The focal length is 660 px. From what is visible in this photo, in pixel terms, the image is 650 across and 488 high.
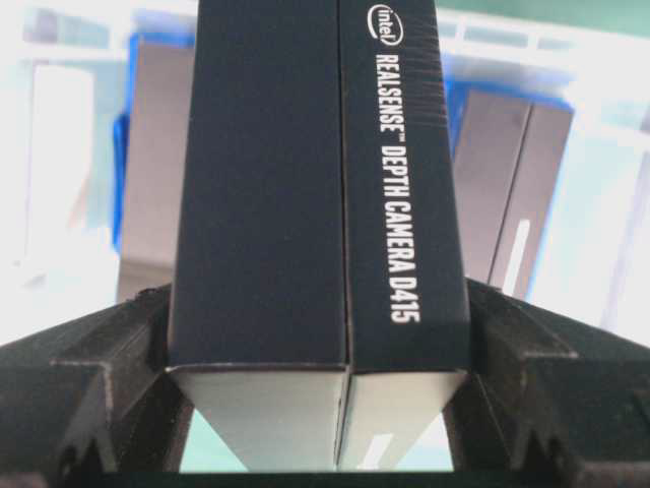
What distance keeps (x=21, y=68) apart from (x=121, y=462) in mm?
250

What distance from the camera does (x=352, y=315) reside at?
95mm

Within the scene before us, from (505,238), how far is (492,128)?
0.178 ft

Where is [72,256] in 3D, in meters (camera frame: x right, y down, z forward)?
(-0.143, 0.002, 0.378)

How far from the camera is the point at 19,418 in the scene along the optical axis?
0.08 metres

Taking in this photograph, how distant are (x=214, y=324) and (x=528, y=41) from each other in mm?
231

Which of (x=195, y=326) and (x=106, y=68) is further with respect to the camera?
(x=106, y=68)

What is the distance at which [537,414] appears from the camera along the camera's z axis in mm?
85

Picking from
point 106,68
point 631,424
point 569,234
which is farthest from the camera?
point 569,234

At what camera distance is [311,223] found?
103 mm

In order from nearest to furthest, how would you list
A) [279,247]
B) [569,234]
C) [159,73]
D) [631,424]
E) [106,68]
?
[631,424]
[279,247]
[159,73]
[106,68]
[569,234]

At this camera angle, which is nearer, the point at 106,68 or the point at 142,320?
the point at 142,320

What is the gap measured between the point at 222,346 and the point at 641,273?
281mm

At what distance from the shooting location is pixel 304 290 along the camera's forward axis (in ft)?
0.32

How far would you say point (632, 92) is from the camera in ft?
1.09

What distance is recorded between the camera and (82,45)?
0.35 metres

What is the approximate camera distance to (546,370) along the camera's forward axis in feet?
0.28

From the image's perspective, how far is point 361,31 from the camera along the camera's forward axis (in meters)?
0.12

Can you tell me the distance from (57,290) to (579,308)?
0.33 m

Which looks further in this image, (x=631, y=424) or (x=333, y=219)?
(x=333, y=219)

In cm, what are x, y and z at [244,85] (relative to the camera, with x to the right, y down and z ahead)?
(-1.3, -2.9, 11.3)

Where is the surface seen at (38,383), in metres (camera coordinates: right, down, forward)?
(-0.036, 0.016, 0.084)

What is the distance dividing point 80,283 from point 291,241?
12.83 inches
